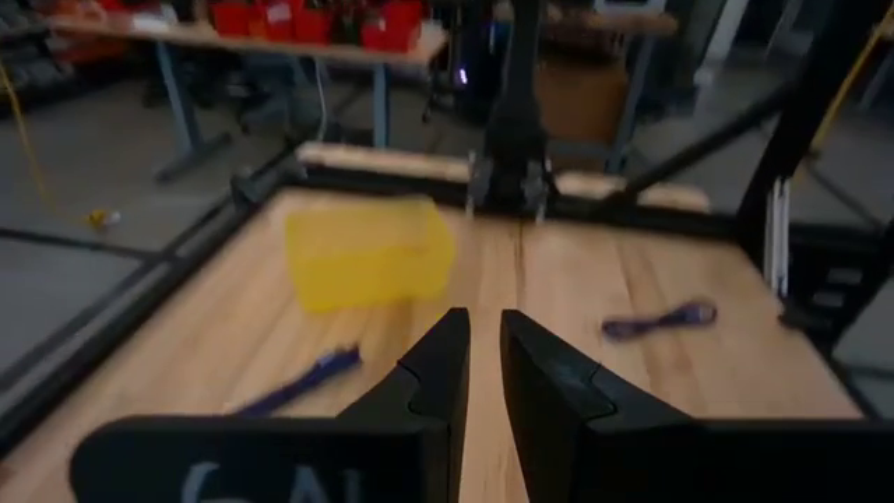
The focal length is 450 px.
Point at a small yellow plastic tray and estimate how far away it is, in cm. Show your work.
Position in the image: (355, 263)
Edge pixels: (289, 263), (454, 241)
Span in the image = √((454 − 289)² + (263 − 241)²) = 166 px
Physical span ≈ 18.3 cm
Depth = focal length × physical span / span in the image = 450 × 18.3 / 166 = 49.6 cm
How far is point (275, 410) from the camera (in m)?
0.39
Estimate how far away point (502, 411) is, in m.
0.41
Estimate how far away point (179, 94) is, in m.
2.51
